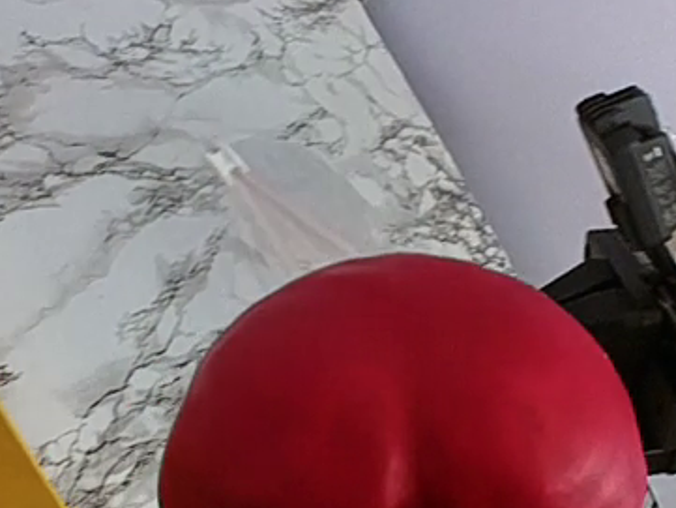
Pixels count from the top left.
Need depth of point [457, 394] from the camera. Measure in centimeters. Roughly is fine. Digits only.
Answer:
7
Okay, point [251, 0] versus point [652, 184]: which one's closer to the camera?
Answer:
point [652, 184]
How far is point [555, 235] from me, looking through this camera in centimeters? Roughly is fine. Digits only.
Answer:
72
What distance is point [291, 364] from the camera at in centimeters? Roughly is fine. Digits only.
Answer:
8
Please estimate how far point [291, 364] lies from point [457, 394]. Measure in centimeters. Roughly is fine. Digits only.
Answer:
2
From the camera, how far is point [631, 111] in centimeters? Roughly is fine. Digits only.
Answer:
19
